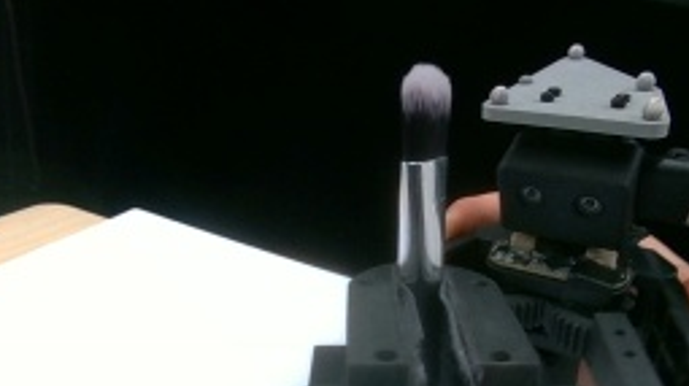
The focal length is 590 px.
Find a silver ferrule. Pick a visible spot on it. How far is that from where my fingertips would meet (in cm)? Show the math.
Where the fingertips would meet: pixel (412, 319), depth ~ 11.4 cm
Silver ferrule: pixel (422, 174), depth ~ 9.6 cm
Ahead = object depth - fingertip depth = 9.6 - 11.4 = -1.8 cm
Right of the fingertips ~ 0.0 cm
Down from the fingertips ~ -2.5 cm
Total distance = sqrt(ahead**2 + right**2 + down**2) = sqrt((-1.8)**2 + 0.0**2 + (-2.5)**2) = 3.1 cm
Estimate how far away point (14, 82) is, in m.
1.264
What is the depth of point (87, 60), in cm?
132.6
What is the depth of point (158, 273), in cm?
48.3
